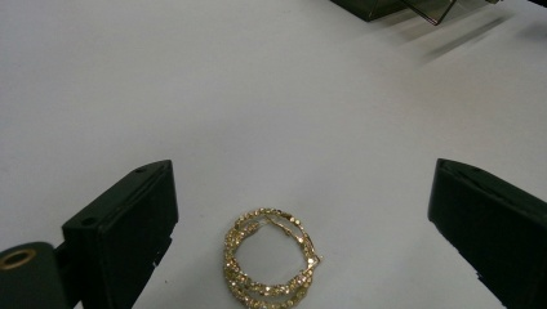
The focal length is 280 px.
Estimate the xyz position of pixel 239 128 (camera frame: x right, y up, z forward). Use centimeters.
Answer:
(-2.4, 1.8, 19.3)

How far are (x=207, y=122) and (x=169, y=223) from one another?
0.365 ft

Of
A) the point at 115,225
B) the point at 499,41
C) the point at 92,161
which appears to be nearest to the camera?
the point at 115,225

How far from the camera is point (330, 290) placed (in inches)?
5.31

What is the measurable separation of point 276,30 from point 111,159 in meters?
0.202

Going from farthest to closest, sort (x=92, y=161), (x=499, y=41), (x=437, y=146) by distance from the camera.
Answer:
(x=499, y=41) → (x=437, y=146) → (x=92, y=161)

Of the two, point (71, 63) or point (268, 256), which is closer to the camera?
point (268, 256)

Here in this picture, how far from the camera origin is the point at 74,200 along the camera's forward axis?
0.145 m

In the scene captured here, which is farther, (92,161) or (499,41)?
(499,41)

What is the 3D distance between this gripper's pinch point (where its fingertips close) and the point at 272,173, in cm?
6.1

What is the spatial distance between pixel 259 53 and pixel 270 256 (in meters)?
0.182

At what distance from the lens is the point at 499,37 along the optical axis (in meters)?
0.353

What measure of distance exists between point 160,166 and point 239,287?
0.237 ft

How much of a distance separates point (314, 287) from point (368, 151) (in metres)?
0.102

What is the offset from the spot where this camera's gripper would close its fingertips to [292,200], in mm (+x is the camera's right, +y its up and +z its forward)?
(1, -19, 50)

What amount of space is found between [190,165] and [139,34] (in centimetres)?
15.4

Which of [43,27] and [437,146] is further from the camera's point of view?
[43,27]

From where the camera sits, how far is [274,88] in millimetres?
225

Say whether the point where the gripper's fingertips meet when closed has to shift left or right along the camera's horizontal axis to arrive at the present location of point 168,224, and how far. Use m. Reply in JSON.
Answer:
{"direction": "left", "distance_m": 0.043}

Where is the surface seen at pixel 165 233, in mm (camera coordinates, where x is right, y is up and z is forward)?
(-34, -25, 87)

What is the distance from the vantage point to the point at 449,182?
0.270ft

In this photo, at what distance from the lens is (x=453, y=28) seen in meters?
0.350

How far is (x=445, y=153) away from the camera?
205 millimetres

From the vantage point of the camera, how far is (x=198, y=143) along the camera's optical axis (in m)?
0.180

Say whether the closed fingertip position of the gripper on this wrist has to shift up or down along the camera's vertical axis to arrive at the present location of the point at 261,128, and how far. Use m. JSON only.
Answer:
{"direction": "up", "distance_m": 0.026}

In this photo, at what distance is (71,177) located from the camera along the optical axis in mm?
153

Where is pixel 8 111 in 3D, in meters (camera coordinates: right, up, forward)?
(-0.167, 0.027, 0.175)
